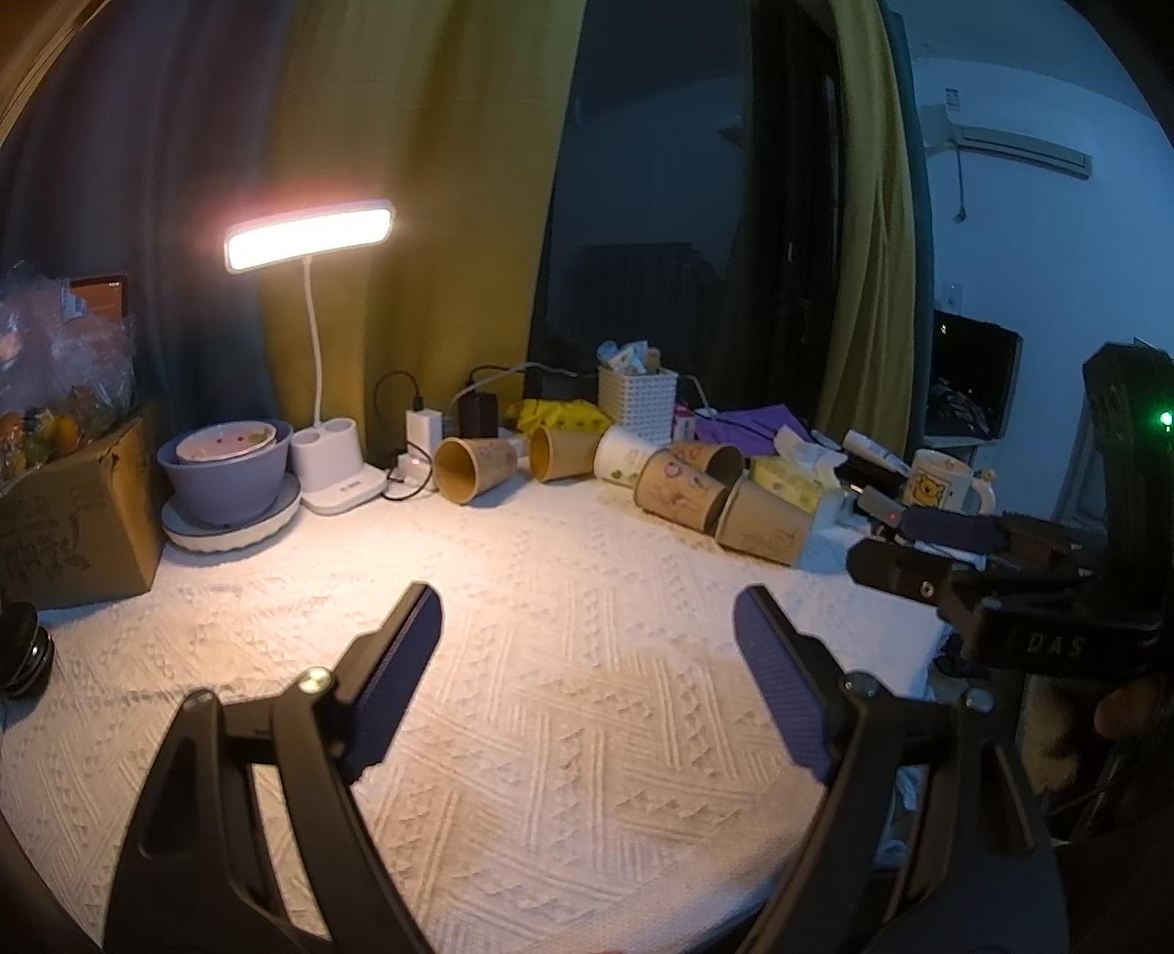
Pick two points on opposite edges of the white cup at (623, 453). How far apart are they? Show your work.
Physical size: about 6.7 cm
Opposite edges: (609, 482), (635, 433)
Apparent size = sqrt((635 - 609)^2 + (482 - 433)^2) = 55 px
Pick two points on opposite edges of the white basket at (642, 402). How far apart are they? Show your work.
Physical size: about 11.8 cm
Opposite edges: (599, 404), (673, 407)
Apparent size = sqrt((673 - 599)^2 + (407 - 404)^2) = 74 px
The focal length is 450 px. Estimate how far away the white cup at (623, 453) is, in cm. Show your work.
Depth = focal length * physical size / apparent size = 450 * 6.7 / 55 = 54.8 cm
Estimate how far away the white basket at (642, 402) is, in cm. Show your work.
Depth = focal length * physical size / apparent size = 450 * 11.8 / 74 = 71.8 cm
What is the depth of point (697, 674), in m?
0.280
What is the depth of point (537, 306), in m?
0.649
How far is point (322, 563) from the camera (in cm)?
35.1
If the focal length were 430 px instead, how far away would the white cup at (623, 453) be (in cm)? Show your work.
Depth = focal length * physical size / apparent size = 430 * 6.7 / 55 = 52.4 cm
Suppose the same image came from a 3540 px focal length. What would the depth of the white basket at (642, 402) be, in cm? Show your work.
Depth = focal length * physical size / apparent size = 3540 * 11.8 / 74 = 564.5 cm
